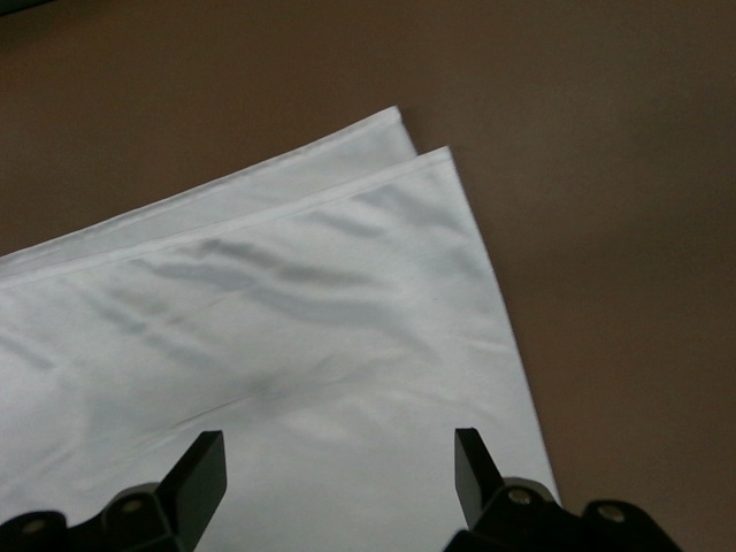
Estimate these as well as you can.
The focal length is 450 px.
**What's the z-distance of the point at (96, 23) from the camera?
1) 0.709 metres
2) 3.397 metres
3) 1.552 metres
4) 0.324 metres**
4

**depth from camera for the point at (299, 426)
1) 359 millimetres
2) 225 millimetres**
1

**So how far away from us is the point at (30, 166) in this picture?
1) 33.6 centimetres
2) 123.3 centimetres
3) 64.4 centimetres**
1

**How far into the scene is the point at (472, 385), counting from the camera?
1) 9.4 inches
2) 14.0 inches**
2

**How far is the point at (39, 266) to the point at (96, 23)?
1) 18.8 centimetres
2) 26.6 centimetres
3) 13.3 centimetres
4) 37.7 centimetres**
1

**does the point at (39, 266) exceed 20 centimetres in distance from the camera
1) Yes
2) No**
1

